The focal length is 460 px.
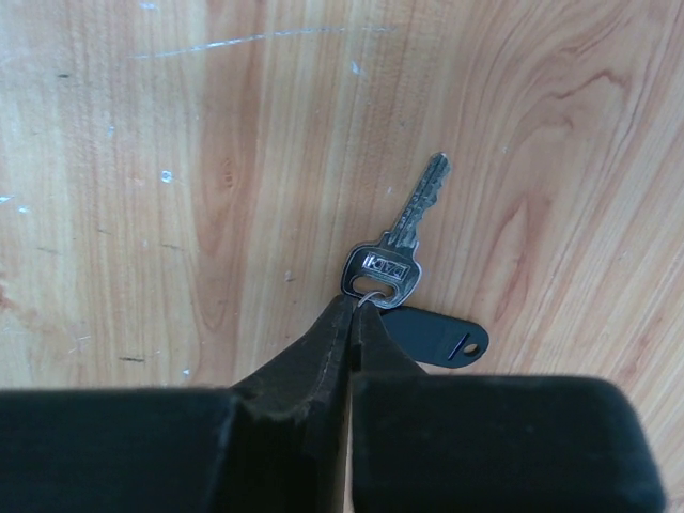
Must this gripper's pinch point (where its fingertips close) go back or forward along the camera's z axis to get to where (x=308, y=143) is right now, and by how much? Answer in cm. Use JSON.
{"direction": "back", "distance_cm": 2.5}

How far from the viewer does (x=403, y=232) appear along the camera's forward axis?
14.2 centimetres

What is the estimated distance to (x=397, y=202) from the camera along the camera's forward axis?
0.449 ft

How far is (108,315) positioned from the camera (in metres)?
0.14

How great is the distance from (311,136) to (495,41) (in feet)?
0.18

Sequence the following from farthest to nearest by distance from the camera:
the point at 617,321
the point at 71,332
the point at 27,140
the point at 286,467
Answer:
the point at 617,321
the point at 71,332
the point at 27,140
the point at 286,467

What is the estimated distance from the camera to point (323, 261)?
0.14 metres

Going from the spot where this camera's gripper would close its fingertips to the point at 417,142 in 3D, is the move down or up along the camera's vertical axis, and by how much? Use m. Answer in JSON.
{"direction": "up", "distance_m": 0.049}

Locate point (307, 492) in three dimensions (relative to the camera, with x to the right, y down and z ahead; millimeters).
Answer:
(-5, 33, 65)

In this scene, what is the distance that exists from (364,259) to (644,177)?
0.319ft

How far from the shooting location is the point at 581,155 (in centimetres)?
13.7

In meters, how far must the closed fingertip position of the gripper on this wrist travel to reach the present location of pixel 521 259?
0.06

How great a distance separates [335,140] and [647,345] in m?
0.16

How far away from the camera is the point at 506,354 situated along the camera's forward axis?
177 mm

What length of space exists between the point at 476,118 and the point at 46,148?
111 mm

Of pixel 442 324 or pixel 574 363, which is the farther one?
pixel 574 363

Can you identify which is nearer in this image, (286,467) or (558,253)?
(286,467)

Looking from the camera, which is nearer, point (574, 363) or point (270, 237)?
point (270, 237)

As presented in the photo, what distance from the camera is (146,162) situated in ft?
0.40

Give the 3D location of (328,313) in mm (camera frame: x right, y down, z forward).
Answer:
(-3, 16, 126)

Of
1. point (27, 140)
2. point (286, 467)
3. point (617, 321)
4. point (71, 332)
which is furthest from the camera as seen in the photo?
point (617, 321)

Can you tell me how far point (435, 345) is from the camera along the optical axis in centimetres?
16.5

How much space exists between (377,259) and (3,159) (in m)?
0.10

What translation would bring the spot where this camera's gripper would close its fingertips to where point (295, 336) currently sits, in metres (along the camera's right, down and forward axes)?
(-0.019, 0.010, 0.007)

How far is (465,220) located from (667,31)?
0.252 ft

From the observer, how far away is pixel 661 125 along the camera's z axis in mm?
136

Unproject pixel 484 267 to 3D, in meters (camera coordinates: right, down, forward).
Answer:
(0.049, 0.004, 0.154)
